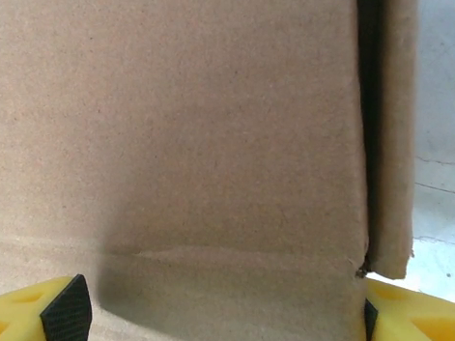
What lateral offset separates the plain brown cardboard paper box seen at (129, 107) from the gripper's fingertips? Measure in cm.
1.7 cm left
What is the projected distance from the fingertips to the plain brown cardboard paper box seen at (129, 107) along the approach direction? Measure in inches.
0.5 in
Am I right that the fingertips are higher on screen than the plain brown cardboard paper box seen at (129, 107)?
no
